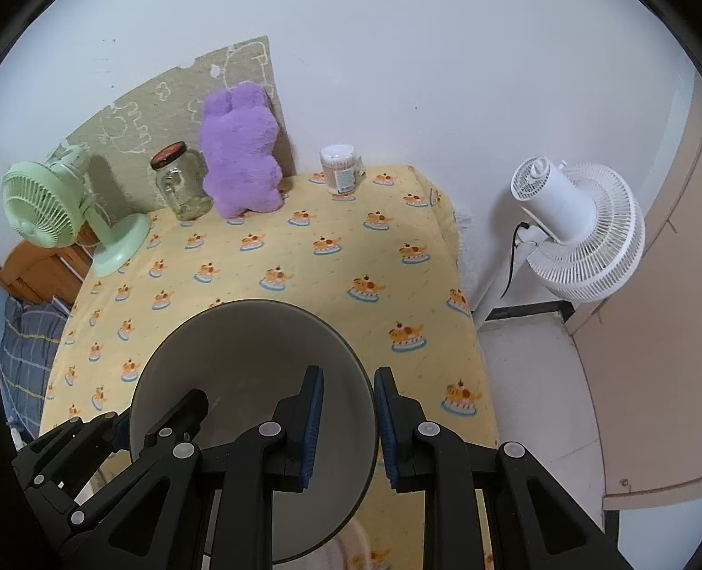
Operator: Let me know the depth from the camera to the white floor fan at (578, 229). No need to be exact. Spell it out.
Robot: Thirty-seven centimetres
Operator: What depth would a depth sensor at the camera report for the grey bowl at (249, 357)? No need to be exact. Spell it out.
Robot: Fifteen centimetres
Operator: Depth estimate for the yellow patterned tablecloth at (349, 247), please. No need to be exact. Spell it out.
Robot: Thirty-seven centimetres
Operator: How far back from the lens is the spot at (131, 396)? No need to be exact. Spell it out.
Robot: Twenty-six centimetres
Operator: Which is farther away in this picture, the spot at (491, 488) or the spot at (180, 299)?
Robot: The spot at (180, 299)
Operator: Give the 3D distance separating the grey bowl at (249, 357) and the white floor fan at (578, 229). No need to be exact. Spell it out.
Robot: Fifty-two centimetres
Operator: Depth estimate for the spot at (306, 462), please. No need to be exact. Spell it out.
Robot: Seven centimetres
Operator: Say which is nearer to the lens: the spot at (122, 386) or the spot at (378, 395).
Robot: The spot at (378, 395)
